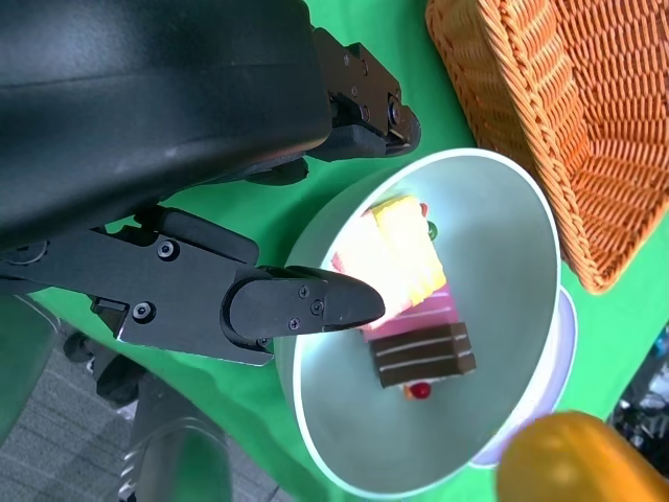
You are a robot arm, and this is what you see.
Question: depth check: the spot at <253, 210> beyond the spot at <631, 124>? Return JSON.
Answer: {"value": false}

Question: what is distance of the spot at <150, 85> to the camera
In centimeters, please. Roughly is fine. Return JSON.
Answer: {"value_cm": 7}

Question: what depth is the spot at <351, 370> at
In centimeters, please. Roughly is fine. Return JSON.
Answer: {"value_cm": 30}

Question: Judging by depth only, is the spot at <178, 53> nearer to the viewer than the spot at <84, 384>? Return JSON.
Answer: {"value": true}

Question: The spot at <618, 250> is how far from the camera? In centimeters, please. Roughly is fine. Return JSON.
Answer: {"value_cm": 35}

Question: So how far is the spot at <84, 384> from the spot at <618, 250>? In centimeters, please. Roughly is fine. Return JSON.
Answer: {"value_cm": 100}

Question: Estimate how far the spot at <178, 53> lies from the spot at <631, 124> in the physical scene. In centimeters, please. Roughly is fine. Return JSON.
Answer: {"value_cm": 44}

